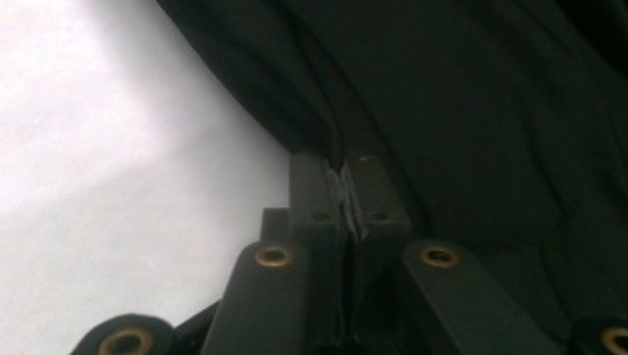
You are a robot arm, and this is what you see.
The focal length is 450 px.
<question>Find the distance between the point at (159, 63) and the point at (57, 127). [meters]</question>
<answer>0.03 m</answer>
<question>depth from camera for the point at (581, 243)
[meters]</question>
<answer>0.16 m</answer>
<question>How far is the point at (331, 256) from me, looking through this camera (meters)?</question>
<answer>0.08 m</answer>
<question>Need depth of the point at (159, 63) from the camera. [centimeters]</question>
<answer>13 cm</answer>
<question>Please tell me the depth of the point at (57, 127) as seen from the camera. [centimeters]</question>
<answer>12 cm</answer>
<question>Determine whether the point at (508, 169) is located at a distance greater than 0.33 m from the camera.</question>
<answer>no</answer>
